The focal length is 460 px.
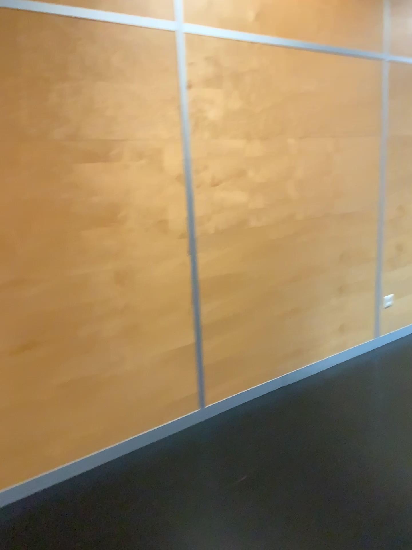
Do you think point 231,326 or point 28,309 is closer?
point 28,309

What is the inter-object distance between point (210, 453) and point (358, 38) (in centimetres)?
271

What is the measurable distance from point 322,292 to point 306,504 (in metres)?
1.52

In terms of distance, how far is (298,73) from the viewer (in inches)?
107

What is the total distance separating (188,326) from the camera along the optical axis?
8.25 feet

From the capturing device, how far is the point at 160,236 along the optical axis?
7.62 feet

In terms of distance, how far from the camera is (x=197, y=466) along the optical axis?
2.23 meters

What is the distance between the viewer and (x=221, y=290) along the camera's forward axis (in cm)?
261

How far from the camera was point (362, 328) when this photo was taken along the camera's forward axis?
3500mm

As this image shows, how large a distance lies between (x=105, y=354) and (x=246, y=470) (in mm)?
875

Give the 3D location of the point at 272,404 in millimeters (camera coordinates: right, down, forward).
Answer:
(416, 831, 2820)

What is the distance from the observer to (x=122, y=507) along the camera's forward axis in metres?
1.98

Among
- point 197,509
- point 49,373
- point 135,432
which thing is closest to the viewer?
point 197,509

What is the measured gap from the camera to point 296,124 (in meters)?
2.78

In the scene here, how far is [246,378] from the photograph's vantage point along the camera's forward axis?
2.83 metres

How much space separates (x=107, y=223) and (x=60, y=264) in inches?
11.4

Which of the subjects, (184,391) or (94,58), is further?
(184,391)

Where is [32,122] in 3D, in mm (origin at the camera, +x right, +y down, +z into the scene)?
(-707, -598, 1869)

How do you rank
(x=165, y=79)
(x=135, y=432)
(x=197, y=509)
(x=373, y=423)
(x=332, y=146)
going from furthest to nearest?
(x=332, y=146) → (x=373, y=423) → (x=135, y=432) → (x=165, y=79) → (x=197, y=509)

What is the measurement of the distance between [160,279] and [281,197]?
949mm

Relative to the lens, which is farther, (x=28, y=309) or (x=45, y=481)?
(x=45, y=481)

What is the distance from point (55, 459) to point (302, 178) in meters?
2.10

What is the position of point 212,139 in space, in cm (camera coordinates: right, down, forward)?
(4, -69, 243)
